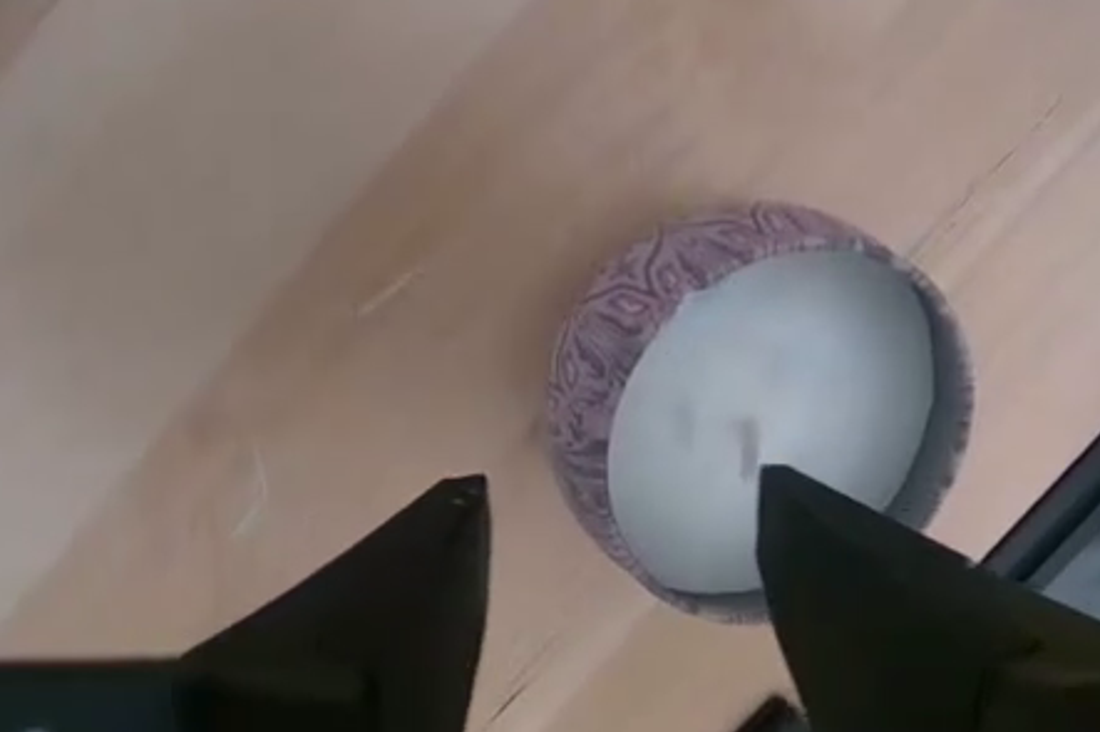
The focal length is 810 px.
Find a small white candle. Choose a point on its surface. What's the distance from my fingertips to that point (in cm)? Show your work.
Where the fingertips would meet: at (630, 507), depth ≈ 11.0 cm
Small white candle: at (783, 375), depth ≈ 12.6 cm
Forward = object depth - fingertip depth = 12.6 - 11.0 = 1.6 cm
Right of the fingertips ≈ 2.5 cm
Down from the fingertips ≈ -1.8 cm
Straight-line distance = √(forward² + right² + down²) = √(1.6² + 2.5² + (-1.8)²) = 3.5 cm
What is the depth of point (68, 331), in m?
0.118
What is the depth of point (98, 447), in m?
0.126
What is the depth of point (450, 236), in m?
0.129
